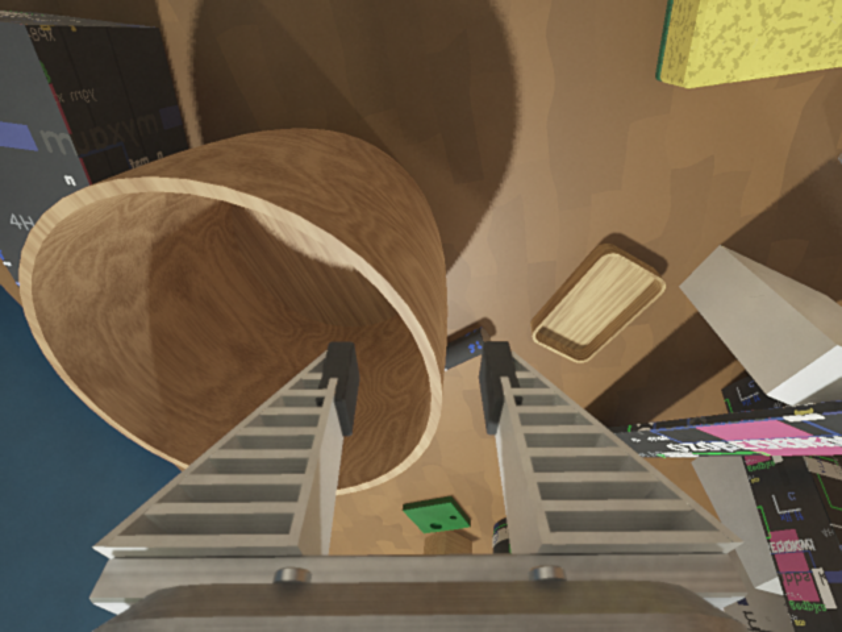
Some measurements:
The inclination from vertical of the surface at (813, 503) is 0°.
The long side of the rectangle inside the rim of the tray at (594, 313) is 76 millimetres.
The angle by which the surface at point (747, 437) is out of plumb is 60°.
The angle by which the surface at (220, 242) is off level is 79°.
